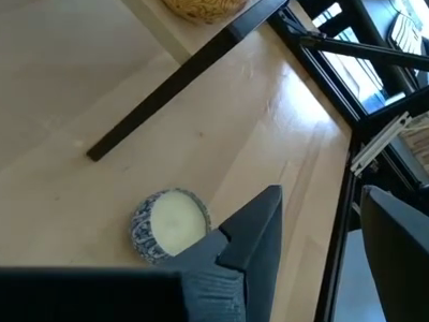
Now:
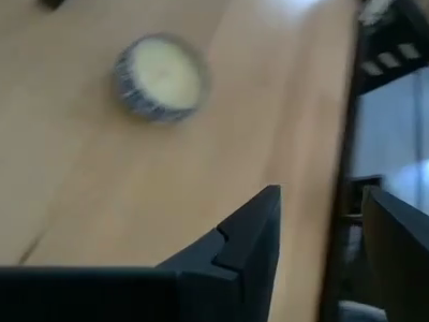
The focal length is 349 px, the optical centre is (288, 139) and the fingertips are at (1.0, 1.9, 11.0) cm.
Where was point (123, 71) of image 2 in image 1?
[144, 220]
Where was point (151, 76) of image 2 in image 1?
[165, 226]
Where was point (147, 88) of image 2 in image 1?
[158, 237]
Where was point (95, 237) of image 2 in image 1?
out of view
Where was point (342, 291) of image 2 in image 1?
out of view
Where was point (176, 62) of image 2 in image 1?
[188, 213]
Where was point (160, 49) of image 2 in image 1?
[176, 201]
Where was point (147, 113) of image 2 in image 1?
[154, 258]
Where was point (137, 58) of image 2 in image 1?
[157, 210]
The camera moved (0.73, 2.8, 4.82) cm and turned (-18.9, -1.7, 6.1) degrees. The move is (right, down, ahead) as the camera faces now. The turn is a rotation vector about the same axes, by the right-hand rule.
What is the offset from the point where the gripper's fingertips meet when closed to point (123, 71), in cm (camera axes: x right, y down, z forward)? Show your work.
Same point in image 1: (144, 220)
Lens distortion: small
Corrected for the turn = (144, 220) rotated by (18.9, 1.7, -6.1) degrees = (163, 117)
Disparity in y = 117 - 71 = 46 px
Pixels from centre = 117 - 139 = -22 px
Depth = (focal length * move down - pixels from centre * move ahead) / disparity = (349 * 2.8 - (-22) * 4.82) / 46 = (977.2 - (-106.04)) / 46 = 1083.24 / 46 = 23.5 cm
Right of the camera ~ -11.2 cm
Down from the camera ~ -4.7 cm
From the fingertips = (right, down, depth) - fingertips = (-11.2, -4.7, 23.5) - (1.0, 1.9, 11.0) = (-12.2, -6.6, 12.5) cm
Between the fingers? no
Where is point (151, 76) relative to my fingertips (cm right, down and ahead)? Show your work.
Same point in image 1: (165, 226)
Lens distortion: small
Corrected for the turn = (165, 226) rotated by (18.9, 1.7, -6.1) degrees = (184, 120)
Disparity in y = 120 - 76 = 44 px
Pixels from centre = 120 - 139 = -19 px
Depth = (focal length * move down - pixels from centre * move ahead) / disparity = (349 * 2.8 - (-19) * 4.82) / 44 = (977.2 - (-91.58)) / 44 = 1068.78 / 44 = 24.3 cm
Right of the camera = (x - centre x) * depth / focal length = (151 - 288) * 24.3 / 349 = -9.5 cm
Down from the camera = (y - centre y) * depth / focal length = (76 - 139) * 24.3 / 349 = -4.4 cm
From the fingertips = (right, down, depth) - fingertips = (-9.5, -4.4, 24.3) - (1.0, 1.9, 11.0) = (-10.5, -6.3, 13.3) cm
Between the fingers? no
